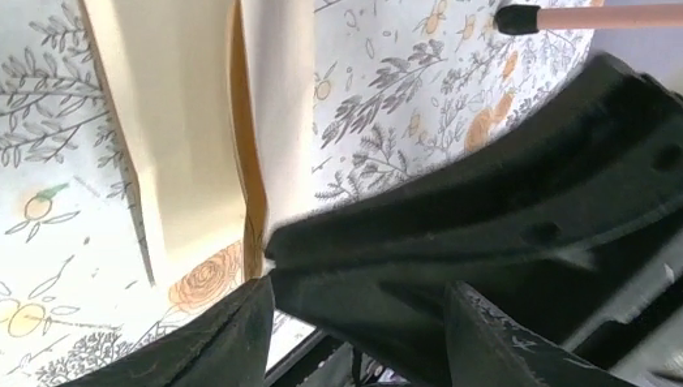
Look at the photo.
What depth would a depth sensor at the camera report for the surface at 553,228 (cm)?
about 14.0 cm
closest to cam between the surface at 562,132 and the surface at 615,9?
the surface at 562,132
distance camera the surface at 542,253
Report lengths in cm.
about 13.7 cm
Could you check if the surface at 236,197 is closer to the camera than 43 cm?
yes
Tell me if the surface at 188,132 is nearer to the camera than 30 cm.
yes
From this vantage point, how far off is the surface at 232,304 (cm)?
about 11.9 cm
For the log: distance between the surface at 553,228 and the surface at 542,253 (cm)?
about 0.7 cm
